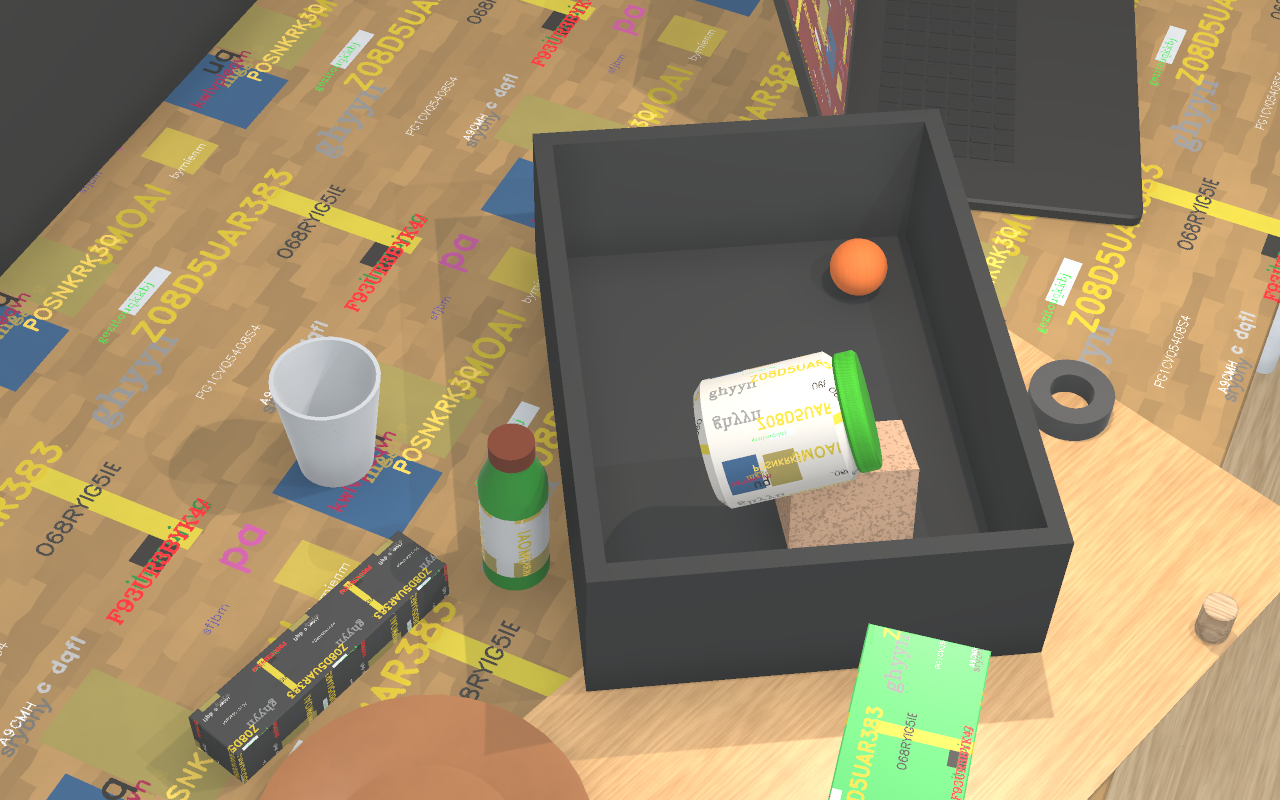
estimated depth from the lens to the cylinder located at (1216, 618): 134 centimeters.
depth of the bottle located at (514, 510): 131 centimeters.
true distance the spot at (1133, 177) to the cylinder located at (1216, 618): 44 centimeters.
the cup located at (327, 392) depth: 144 centimeters.
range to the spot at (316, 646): 130 centimeters.
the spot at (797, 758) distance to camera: 129 centimeters.
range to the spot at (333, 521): 141 centimeters.
